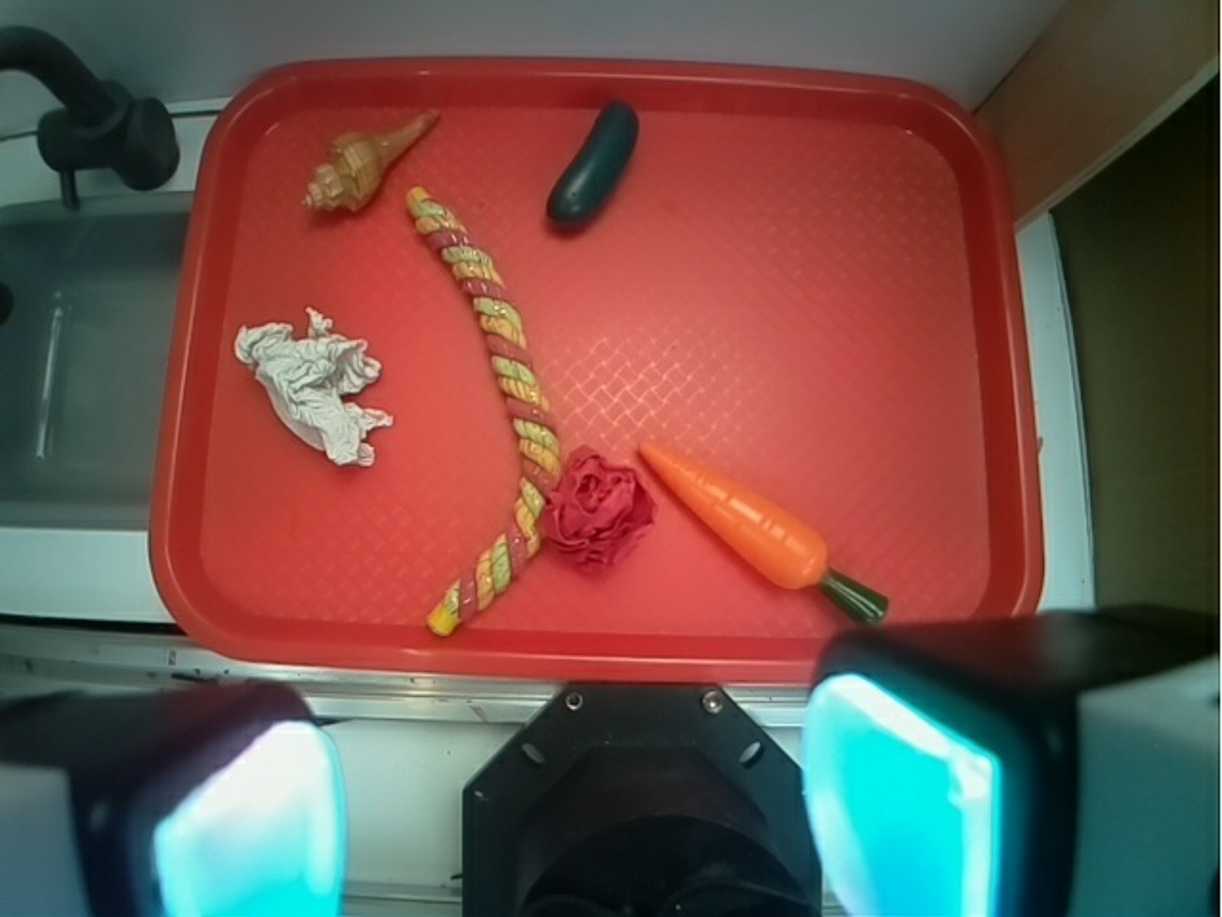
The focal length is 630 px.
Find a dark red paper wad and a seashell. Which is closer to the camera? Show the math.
Dark red paper wad: at (594, 505), depth ≈ 24.2 cm
Seashell: at (361, 161), depth ≈ 28.2 cm
Compare the depths: 24.2 < 28.2
Answer: dark red paper wad
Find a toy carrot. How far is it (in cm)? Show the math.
Pixel: (753, 530)
Edges: (741, 557), (780, 508)
Span in pixels = √((780 − 741)² + (557 − 508)²) = 63 px
Physical span ≈ 2.6 cm
Distance = focal length × physical span ÷ span in pixels = 630 × 2.6 ÷ 63 = 26.0 cm
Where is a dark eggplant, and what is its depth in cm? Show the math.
Pixel: (594, 161)
Edges: (559, 230), (633, 109)
Span in pixels = √((633 − 559)² + (230 − 109)²) = 142 px
Physical span ≈ 6.7 cm
Distance = focal length × physical span ÷ span in pixels = 630 × 6.7 ÷ 142 = 29.7 cm
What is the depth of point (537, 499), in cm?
26.5
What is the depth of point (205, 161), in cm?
29.3
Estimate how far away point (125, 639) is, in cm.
27.5
